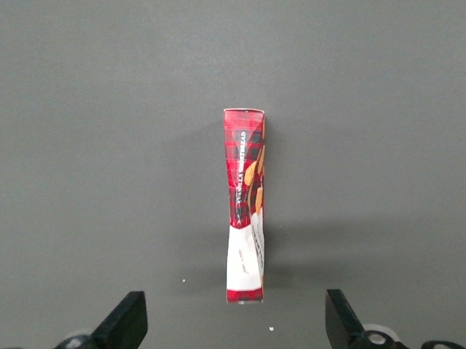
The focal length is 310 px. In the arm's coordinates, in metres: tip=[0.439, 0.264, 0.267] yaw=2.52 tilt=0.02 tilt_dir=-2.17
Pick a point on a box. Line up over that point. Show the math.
Box: at (244, 206)
Going straight down, the gripper lands at: (243, 222)
Offset right in the picture ~ 0.001 m
Offset up in the picture ~ 0.016 m
Picture right, in the arm's axes = (cos(yaw), sin(yaw)) = (cos(2.52), sin(2.52)) = (-0.813, 0.582)
Picture up, in the arm's axes = (-sin(yaw), cos(yaw)) = (-0.582, -0.813)
Move = offset right * picture right + offset up * picture up = 0.001 * (-0.813, 0.582) + 0.016 * (-0.582, -0.813) = (-0.010, -0.012) m
Goal = tip + move = (0.439, 0.264) + (-0.010, -0.012) = (0.429, 0.252) m
Distance to move = sqrt((-0.010)**2 + (-0.012)**2) = 0.016 m
Lined up to begin with (within 0.02 m)? 0.016 < 0.02, so yes
